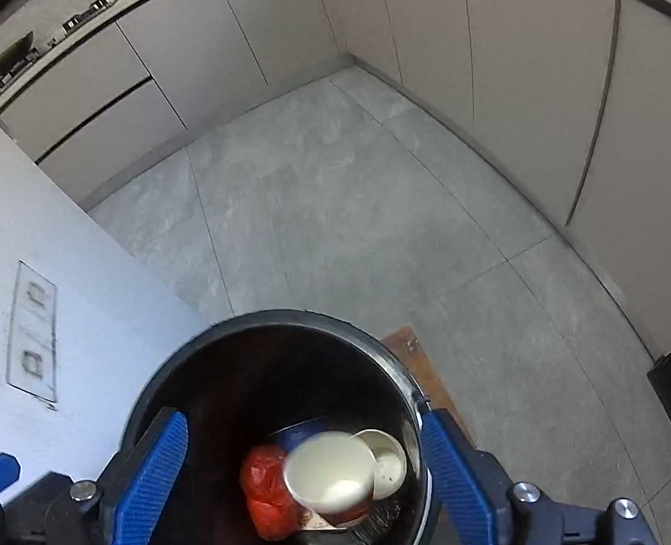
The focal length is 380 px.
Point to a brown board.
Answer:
(422, 357)

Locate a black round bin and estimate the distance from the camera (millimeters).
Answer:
(273, 317), 280 millimeters

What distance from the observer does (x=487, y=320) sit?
0.941m

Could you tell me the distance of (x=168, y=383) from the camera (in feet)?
0.910

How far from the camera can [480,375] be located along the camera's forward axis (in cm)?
87.0

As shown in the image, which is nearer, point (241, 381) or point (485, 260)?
point (241, 381)

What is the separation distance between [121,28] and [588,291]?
1.902 metres

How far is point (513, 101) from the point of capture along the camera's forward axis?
873mm

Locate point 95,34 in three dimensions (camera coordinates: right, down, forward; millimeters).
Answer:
(-936, -1017, 1099)

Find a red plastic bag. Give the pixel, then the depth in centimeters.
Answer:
(267, 487), 34.9 centimeters

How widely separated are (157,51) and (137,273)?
116.9 centimetres

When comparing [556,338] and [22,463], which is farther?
[556,338]

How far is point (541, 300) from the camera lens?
93.0 cm

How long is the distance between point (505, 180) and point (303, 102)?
100.3 cm

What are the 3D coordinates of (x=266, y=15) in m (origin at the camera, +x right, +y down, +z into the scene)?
(-0.273, -1.164, 1.399)

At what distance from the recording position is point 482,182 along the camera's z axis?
1.183m

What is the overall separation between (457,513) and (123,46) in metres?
1.769

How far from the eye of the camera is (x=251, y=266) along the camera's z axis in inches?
47.83

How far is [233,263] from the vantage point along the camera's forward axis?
123.6 cm

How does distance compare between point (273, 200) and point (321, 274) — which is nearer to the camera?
point (321, 274)
